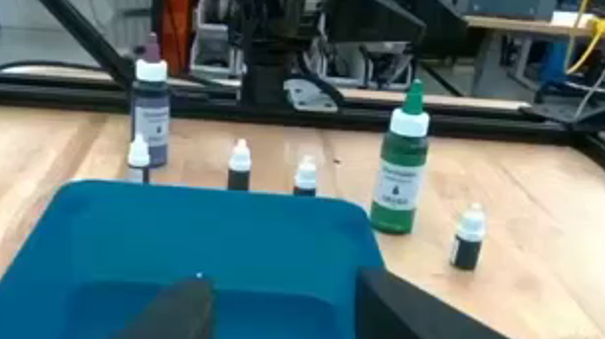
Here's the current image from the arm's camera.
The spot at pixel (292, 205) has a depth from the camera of forty centimetres.
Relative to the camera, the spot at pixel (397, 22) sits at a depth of fifty-six centimetres.
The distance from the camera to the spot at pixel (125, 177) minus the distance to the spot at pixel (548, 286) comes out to nine centimetres.
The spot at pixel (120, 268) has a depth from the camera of forty centimetres.
